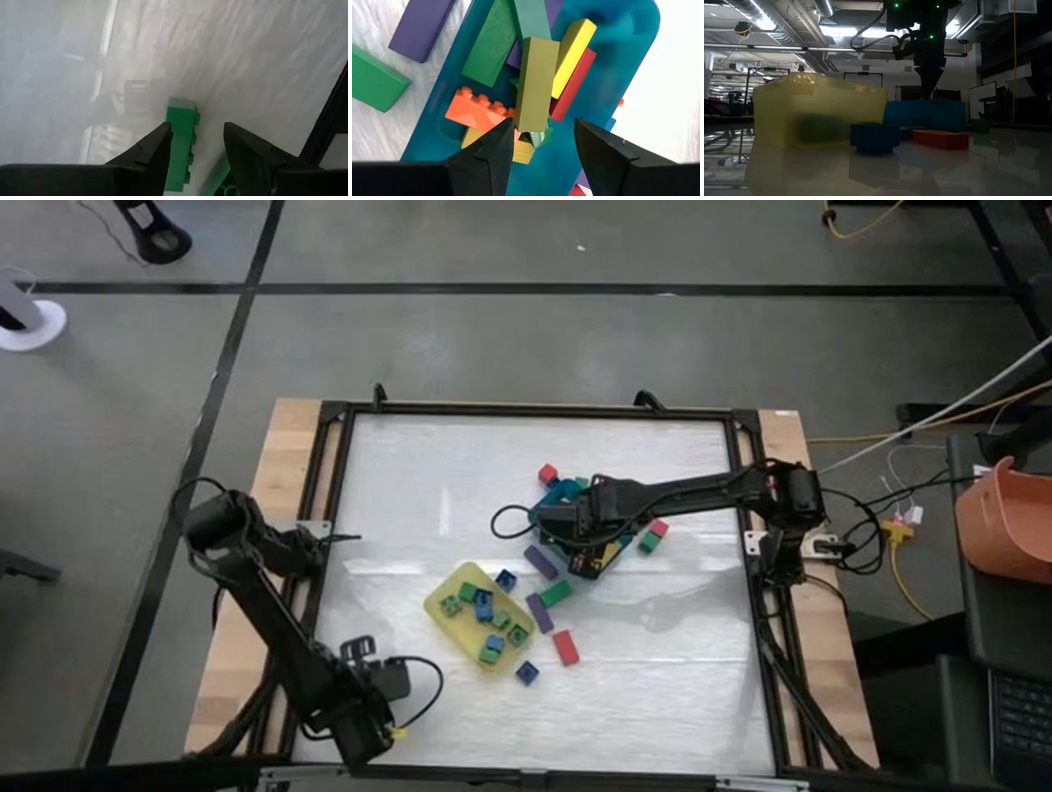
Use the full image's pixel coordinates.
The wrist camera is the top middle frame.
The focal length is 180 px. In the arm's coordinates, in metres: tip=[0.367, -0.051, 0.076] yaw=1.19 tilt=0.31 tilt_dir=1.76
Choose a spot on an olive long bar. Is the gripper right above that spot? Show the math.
Olive long bar: pixel (536, 89)
Spot straight below the gripper: (528, 113)
Gap right in the image ≈ 0.006 m
Gap up in the image ≈ 0.018 m
Image right, in the arm's axes = (cos(yaw), sin(yaw)) = (cos(1.19), sin(1.19)) = (0.372, 0.928)
Image up, in the arm's axes = (-sin(yaw), cos(yaw)) = (-0.928, 0.372)
Move = gap right × image right + gap up × image up = 0.006 × (0.372, 0.928) + 0.018 × (-0.928, 0.372) = (-0.014, 0.012) m
Goal = tip + move = (0.367, -0.051) + (-0.014, 0.012) = (0.353, -0.039) m
Distance to move = √((-0.014)² + 0.012²) = 0.018 m
Lined up (within 0.02 m)? 0.018 < 0.02, so yes
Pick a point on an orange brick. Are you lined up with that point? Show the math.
Orange brick: pixel (478, 107)
Spot straight below the gripper: (528, 113)
Gap right in the image ≈ -0.038 m
Gap up in the image ≈ 0.004 m
Image right, in the arm's axes = (cos(yaw), sin(yaw)) = (cos(1.19), sin(1.19)) = (0.372, 0.928)
Image up, in the arm's axes = (-sin(yaw), cos(yaw)) = (-0.928, 0.372)
Move = gap right × image right + gap up × image up = -0.038 × (0.372, 0.928) + 0.004 × (-0.928, 0.372) = (-0.018, -0.034) m
Goal = tip + move = (0.367, -0.051) + (-0.018, -0.034) = (0.349, -0.085) m
Distance to move = √((-0.018)² + (-0.034)²) = 0.038 m
Lined up (within 0.02 m)? 0.038 ≥ 0.02, so no
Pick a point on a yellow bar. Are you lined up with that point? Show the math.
Yellow bar: pixel (573, 50)
Spot straight below the gripper: (528, 113)
Gap right in the image ≈ 0.045 m
Gap up in the image ≈ 0.051 m
Image right, in the arm's axes = (cos(yaw), sin(yaw)) = (cos(1.19), sin(1.19)) = (0.372, 0.928)
Image up, in the arm's axes = (-sin(yaw), cos(yaw)) = (-0.928, 0.372)
Move = gap right × image right + gap up × image up = 0.045 × (0.372, 0.928) + 0.051 × (-0.928, 0.372) = (-0.031, 0.061) m
Goal = tip + move = (0.367, -0.051) + (-0.031, 0.061) = (0.336, 0.010) m
Distance to move = √((-0.031)² + 0.061²) = 0.068 m
Lined up (within 0.02 m)? 0.068 ≥ 0.02, so no
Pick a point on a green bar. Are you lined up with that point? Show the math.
Green bar: pixel (492, 50)
Spot straight below the gripper: (528, 113)
Gap right in the image ≈ -0.025 m
Gap up in the image ≈ 0.049 m
Image right, in the arm's axes = (cos(yaw), sin(yaw)) = (cos(1.19), sin(1.19)) = (0.372, 0.928)
Image up, in the arm's axes = (-sin(yaw), cos(yaw)) = (-0.928, 0.372)
Move = gap right × image right + gap up × image up = -0.025 × (0.372, 0.928) + 0.049 × (-0.928, 0.372) = (-0.055, -0.005) m
Goal = tip + move = (0.367, -0.051) + (-0.055, -0.005) = (0.312, -0.056) m
Distance to move = √((-0.055)² + (-0.005)²) = 0.055 m
Lined up (within 0.02 m)? 0.055 ≥ 0.02, so no
